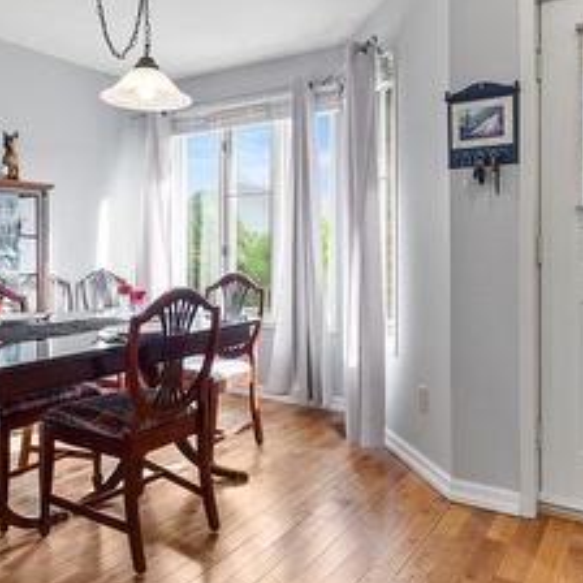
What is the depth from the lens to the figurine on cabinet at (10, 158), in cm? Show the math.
Opposite edges: (9, 131), (11, 180)
Physical span parallel to the image plane ~ 30.0 cm
Span in the image = sqrt((11 - 9)**2 + (180 - 131)**2) = 49 px
Focal length ~ 570 px
Depth = focal length * physical span / span in the image = 570 * 30.0 / 49 = 349.0 cm
